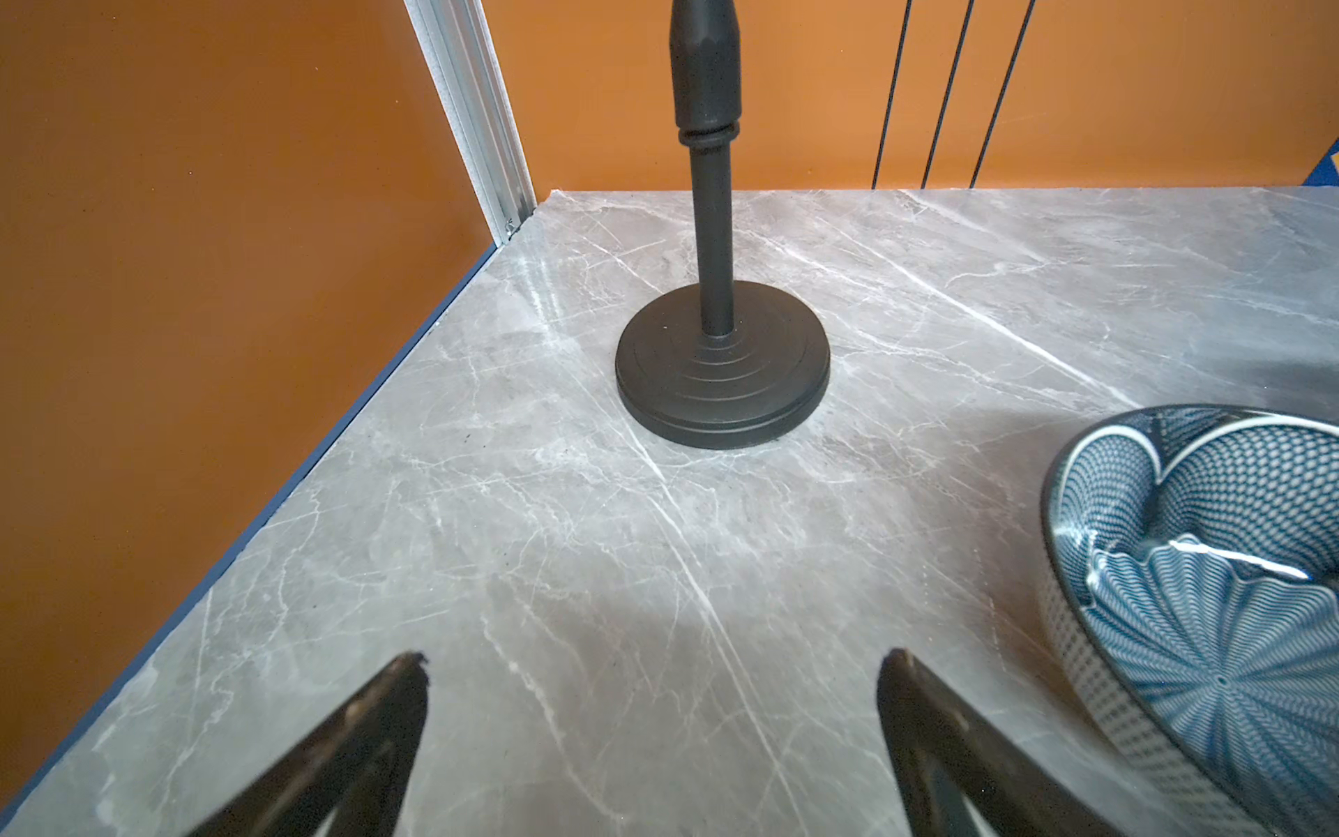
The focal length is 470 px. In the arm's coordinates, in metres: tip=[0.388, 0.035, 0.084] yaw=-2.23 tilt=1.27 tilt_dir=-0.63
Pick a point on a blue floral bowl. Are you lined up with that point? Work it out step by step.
Blue floral bowl: pixel (1188, 498)
Going straight down, the gripper lands at: (678, 760)
Offset right in the picture ≈ 0.166 m
Offset up in the picture ≈ 0.054 m
Picture right, in the arm's axes = (cos(yaw), sin(yaw)) = (cos(-2.23), sin(-2.23)) = (-0.612, -0.790)
Picture up, in the arm's axes = (-sin(yaw), cos(yaw)) = (0.790, -0.612)
Move = offset right × picture right + offset up × picture up = 0.166 × (-0.612, -0.790) + 0.054 × (0.790, -0.612) = (-0.059, -0.164) m
Goal = tip + move = (0.388, 0.035) + (-0.059, -0.164) = (0.329, -0.129) m
Length of the move = √((-0.059)² + (-0.164)²) = 0.174 m
Lined up (within 0.02 m)? 0.174 ≥ 0.02, so no
